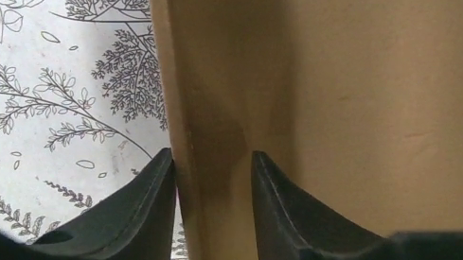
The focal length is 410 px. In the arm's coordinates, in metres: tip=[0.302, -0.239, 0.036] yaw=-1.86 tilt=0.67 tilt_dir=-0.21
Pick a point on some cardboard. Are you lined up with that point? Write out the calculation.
Cardboard: pixel (411, 68)
Going straight down, the gripper lands at: (221, 137)
Offset right in the image ≈ 0.077 m
Offset up in the image ≈ 0.030 m
Image right, in the arm's axes = (cos(yaw), sin(yaw)) = (cos(-1.86), sin(-1.86)) = (-0.285, -0.958)
Image up, in the arm's axes = (-sin(yaw), cos(yaw)) = (0.958, -0.285)
Move = offset right × image right + offset up × image up = 0.077 × (-0.285, -0.958) + 0.030 × (0.958, -0.285) = (0.007, -0.082) m
New position = tip + move = (0.302, -0.239) + (0.007, -0.082) = (0.309, -0.321) m
Length of the move = √(0.007² + (-0.082)²) = 0.082 m
Lined up (within 0.02 m)? 0.082 ≥ 0.02, so no
